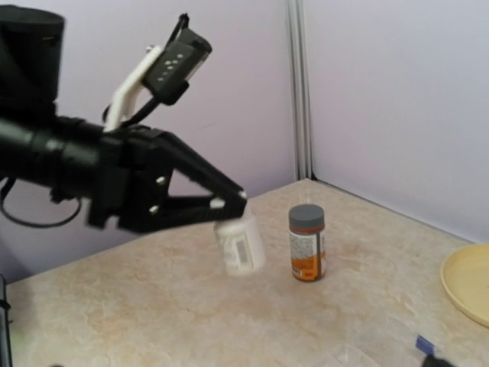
**Edge to edge, how wide is the white bottle at (238, 236)?
a. 3.1 centimetres
b. 1.8 centimetres**
a

**Give me the width of the grey cap at (306, 215), please.
a. 4.8 centimetres
b. 8.4 centimetres**
a

**Now determine: the white bottle at (238, 236) or the grey cap at (306, 215), which is farther from the camera?
a. the grey cap
b. the white bottle**
a

**What's the spatial distance between the white bottle at (238, 236) and the grey cap at (306, 215)?
a. 27.7 centimetres
b. 6.1 centimetres
c. 13.0 centimetres**
a

**distance from camera to the tan plate at (466, 267)?
a. 53.5 centimetres
b. 28.6 centimetres
c. 15.2 centimetres
d. 100.4 centimetres**
a

